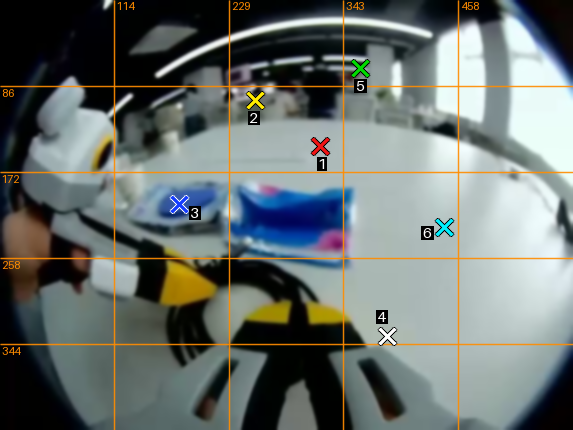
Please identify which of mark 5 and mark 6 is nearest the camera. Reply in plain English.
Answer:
In this photo, of mark 5 and mark 6, the one closer to the camera is mark 6.
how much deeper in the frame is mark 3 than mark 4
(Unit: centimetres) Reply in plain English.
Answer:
Taking mark 4 as the reference, mark 3 is farther away by 13.8 centimeters.
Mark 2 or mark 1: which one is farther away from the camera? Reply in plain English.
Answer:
Checking mark 2 against mark 1, the farther from the camera turns out to be mark 2.
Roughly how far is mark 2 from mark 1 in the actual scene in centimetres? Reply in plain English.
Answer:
Measured point to point, mark 2 and mark 1 are 202.6 centimeters apart.
